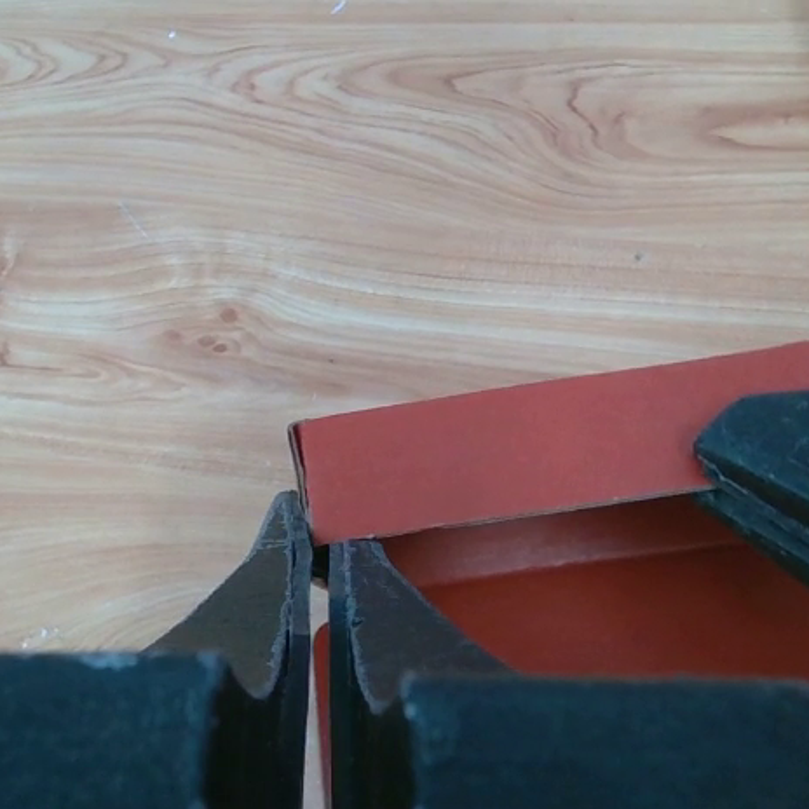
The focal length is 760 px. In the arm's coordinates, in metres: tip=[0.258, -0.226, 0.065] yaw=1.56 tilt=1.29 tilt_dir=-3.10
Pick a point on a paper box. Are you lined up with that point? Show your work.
Paper box: at (518, 445)
Spot straight below the gripper: (320, 513)
Gap right in the picture ≈ 0.037 m
Gap up in the picture ≈ 0.002 m
Picture right, in the arm's axes = (cos(yaw), sin(yaw)) = (cos(1.56), sin(1.56)) = (0.011, 1.000)
Picture up, in the arm's axes = (-sin(yaw), cos(yaw)) = (-1.000, 0.011)
Move = gap right × picture right + gap up × picture up = 0.037 × (0.011, 1.000) + 0.002 × (-1.000, 0.011) = (-0.002, 0.037) m
Goal = tip + move = (0.258, -0.226) + (-0.002, 0.037) = (0.256, -0.189) m
Distance to move = √((-0.002)² + 0.037²) = 0.037 m
Lined up (within 0.02 m)? 0.037 ≥ 0.02, so no
